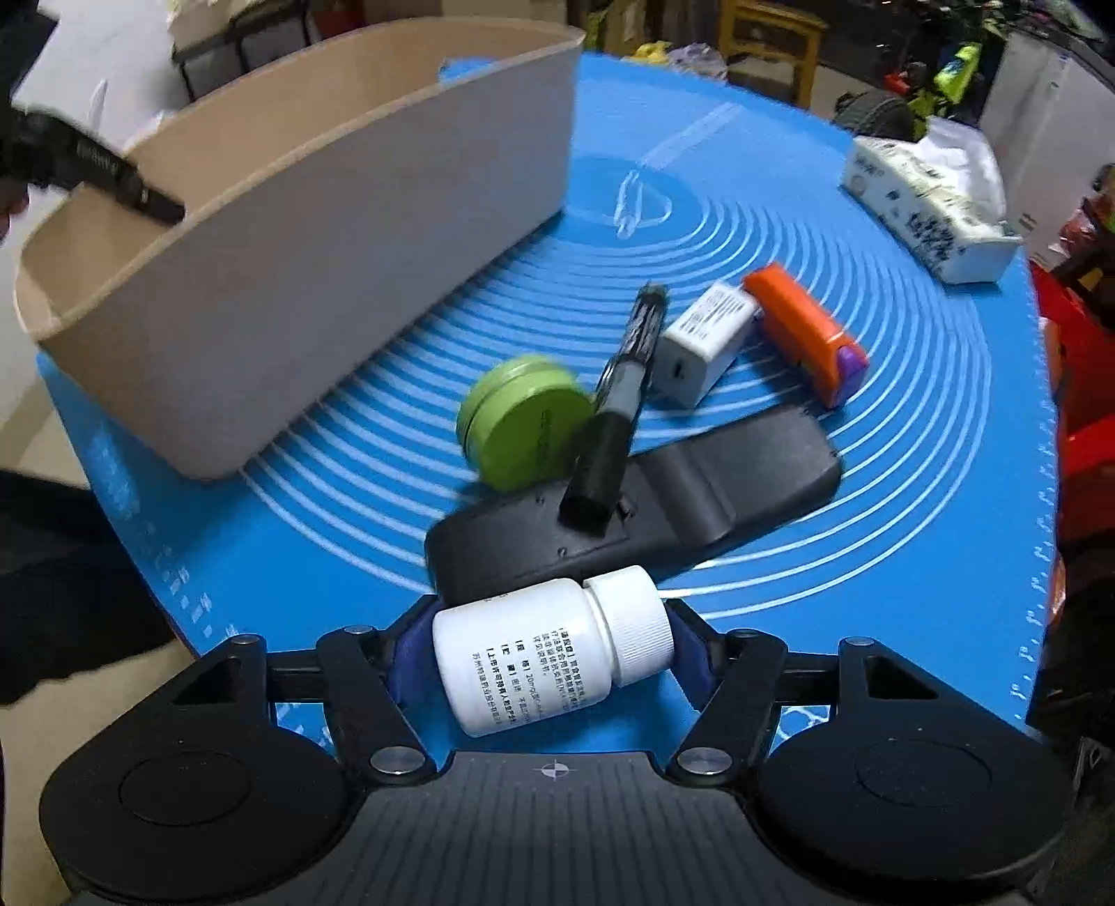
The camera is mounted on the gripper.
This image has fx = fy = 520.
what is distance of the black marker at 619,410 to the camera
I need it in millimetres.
About 181 mm.
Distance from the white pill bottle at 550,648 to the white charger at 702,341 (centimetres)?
I'd say 13.6 cm.
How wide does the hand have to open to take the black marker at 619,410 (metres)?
0.016 m
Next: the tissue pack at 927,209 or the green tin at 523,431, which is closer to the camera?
the green tin
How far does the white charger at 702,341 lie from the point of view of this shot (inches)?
The depth is 7.6 in.
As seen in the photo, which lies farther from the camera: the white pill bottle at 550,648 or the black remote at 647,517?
The black remote is the more distant one.
